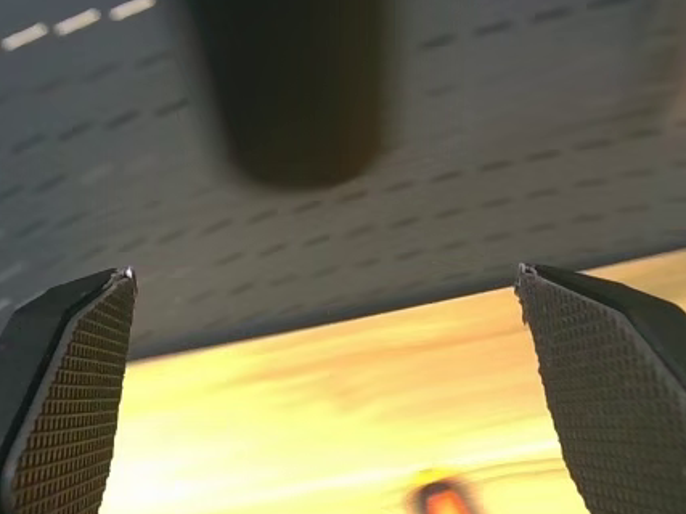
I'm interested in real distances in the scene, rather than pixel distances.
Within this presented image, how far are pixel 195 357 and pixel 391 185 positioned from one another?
0.558 ft

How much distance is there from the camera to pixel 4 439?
6.0cm

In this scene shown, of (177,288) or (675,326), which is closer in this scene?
(675,326)

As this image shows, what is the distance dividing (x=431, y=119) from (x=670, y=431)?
244 mm

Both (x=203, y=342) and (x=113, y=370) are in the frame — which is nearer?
(x=113, y=370)

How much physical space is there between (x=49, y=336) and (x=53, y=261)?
304 mm

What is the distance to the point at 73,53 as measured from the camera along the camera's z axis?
0.262m

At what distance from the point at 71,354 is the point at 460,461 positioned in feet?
0.905

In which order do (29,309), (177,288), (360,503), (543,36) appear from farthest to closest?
1. (177,288)
2. (360,503)
3. (543,36)
4. (29,309)

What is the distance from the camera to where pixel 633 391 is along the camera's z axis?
0.079 metres

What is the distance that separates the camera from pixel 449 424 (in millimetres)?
334

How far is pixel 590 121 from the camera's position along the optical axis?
1.022ft

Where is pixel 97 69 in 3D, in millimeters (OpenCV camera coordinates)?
(-109, -83, 268)

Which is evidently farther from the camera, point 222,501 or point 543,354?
point 222,501

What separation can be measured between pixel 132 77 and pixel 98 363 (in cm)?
21.9

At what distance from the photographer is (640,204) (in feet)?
1.155

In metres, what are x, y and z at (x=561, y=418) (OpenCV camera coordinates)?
(0.033, 0.024, 0.100)

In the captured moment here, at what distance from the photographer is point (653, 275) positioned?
37.2 centimetres

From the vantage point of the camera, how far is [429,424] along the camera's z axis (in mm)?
337

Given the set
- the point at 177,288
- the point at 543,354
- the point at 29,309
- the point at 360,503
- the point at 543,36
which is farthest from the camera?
the point at 177,288

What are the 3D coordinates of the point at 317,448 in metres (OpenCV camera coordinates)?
(-0.014, 0.101, 0.339)

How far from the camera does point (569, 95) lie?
299 mm

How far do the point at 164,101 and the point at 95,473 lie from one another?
0.751ft
